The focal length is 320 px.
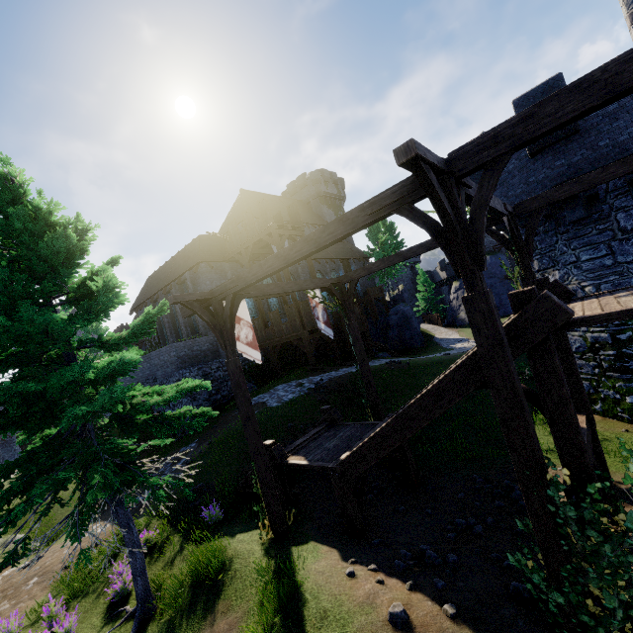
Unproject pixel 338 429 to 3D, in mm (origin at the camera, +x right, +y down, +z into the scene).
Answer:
(793, 4037, 11281)

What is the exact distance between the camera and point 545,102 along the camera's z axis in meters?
3.53

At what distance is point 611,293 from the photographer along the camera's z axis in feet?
21.0

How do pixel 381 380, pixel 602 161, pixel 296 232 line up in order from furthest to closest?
pixel 296 232
pixel 381 380
pixel 602 161

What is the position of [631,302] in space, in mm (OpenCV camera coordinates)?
(4910, -224, 4934)

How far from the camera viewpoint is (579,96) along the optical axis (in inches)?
132

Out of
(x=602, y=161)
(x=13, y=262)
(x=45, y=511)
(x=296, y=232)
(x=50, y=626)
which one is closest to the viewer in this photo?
(x=45, y=511)

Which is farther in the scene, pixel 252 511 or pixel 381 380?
pixel 381 380

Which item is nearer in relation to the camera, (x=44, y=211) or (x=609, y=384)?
(x=44, y=211)

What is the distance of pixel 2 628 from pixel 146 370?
18189 mm

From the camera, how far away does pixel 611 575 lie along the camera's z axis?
3803mm

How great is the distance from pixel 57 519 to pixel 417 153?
23.0m

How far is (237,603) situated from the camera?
20.9 feet

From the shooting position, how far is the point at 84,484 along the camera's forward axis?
248 inches

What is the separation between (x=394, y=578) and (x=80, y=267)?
9.17 meters

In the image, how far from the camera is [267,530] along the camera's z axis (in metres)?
8.11

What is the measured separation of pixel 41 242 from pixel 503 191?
49.1 feet

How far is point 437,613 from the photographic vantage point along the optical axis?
4.98 m

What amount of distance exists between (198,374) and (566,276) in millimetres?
20598

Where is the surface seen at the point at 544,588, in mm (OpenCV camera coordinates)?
(3064, 3662, 4254)

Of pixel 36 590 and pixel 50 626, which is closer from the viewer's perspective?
pixel 50 626

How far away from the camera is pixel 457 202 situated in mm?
4281

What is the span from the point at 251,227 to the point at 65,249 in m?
18.4
